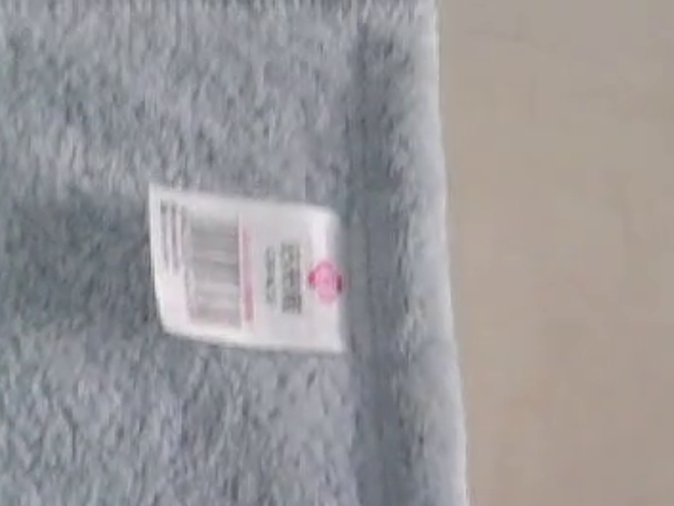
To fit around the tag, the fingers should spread 0.042 m.
